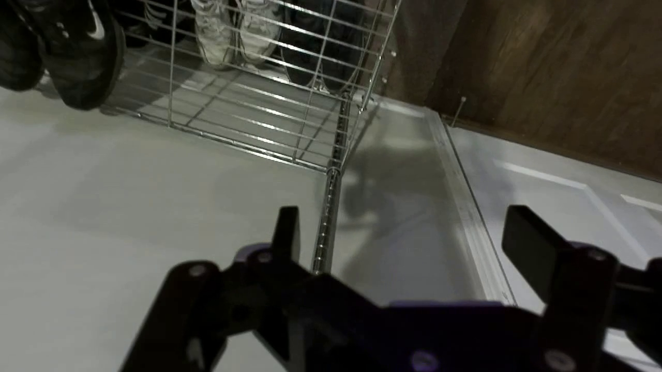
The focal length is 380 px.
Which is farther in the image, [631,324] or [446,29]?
[446,29]

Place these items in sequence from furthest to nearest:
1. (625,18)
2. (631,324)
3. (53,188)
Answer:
1. (625,18)
2. (53,188)
3. (631,324)

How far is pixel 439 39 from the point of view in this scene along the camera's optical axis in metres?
1.07

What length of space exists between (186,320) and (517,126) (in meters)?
1.32

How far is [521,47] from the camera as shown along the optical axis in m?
1.09

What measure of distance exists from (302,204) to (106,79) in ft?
1.24

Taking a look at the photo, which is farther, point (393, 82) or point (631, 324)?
point (393, 82)

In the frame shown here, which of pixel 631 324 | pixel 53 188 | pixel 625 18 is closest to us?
pixel 631 324

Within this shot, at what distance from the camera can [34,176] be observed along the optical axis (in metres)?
0.55

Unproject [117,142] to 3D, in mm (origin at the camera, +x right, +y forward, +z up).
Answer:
(-373, 656, 79)

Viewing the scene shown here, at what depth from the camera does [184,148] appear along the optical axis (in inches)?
27.36

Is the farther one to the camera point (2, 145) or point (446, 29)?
point (446, 29)

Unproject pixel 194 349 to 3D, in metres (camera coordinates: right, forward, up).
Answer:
(-0.032, 0.088, -0.037)

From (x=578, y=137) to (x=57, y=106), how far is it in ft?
4.59

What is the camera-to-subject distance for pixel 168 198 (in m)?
0.58

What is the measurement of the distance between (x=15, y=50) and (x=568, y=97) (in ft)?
4.36

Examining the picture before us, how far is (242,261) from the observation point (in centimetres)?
11.9

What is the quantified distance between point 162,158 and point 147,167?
3.5 centimetres

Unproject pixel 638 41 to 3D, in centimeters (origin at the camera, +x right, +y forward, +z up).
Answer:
(84.5, 105.2, 40.7)

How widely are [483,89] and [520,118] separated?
16.0 cm

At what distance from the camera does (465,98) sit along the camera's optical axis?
46.66 inches

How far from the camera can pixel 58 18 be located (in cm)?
51.7

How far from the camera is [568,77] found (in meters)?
1.13
